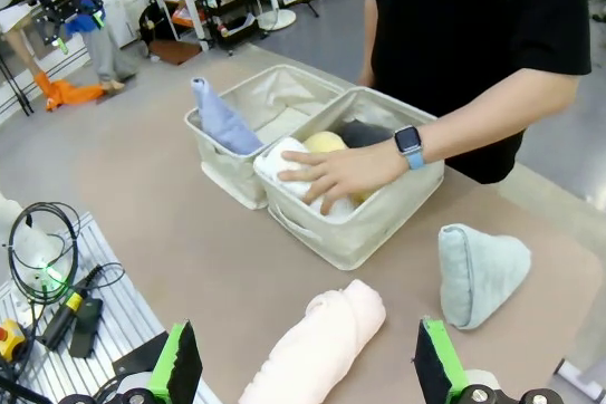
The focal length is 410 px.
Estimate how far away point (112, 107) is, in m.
2.896
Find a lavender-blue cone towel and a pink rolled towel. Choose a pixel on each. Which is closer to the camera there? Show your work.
Lavender-blue cone towel: pixel (220, 119), depth ≈ 76.9 cm
Pink rolled towel: pixel (316, 358), depth ≈ 49.9 cm
Depths: 49.9 < 76.9
Answer: pink rolled towel
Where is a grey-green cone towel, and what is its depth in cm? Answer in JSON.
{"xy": [480, 271], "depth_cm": 48.1}
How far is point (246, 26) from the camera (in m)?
3.057
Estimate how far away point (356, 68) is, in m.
2.702
